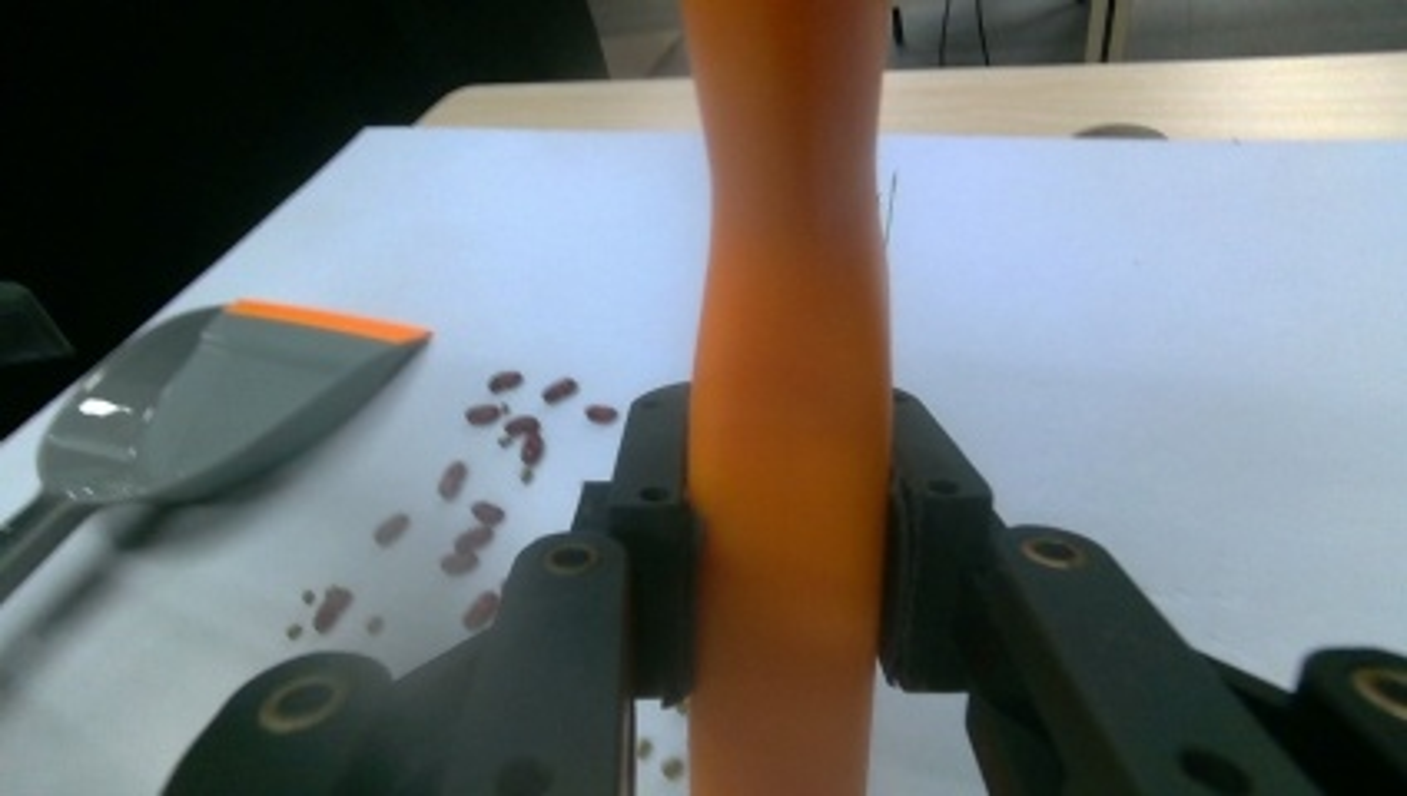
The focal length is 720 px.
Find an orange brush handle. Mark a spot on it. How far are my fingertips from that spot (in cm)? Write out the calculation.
Where the fingertips would meet: pixel (759, 438), depth ≈ 11.2 cm
Orange brush handle: pixel (788, 402), depth ≈ 7.6 cm
Forward = object depth - fingertip depth = 7.6 - 11.2 = -3.6 cm
Right of the fingertips ≈ 0.0 cm
Down from the fingertips ≈ -0.6 cm
Total distance = √(forward² + right² + down²) = √((-3.6)² + 0.0² + (-0.6)²) = 3.6 cm
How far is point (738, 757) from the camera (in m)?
0.09
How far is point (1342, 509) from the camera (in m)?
0.20
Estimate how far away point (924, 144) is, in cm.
36.7
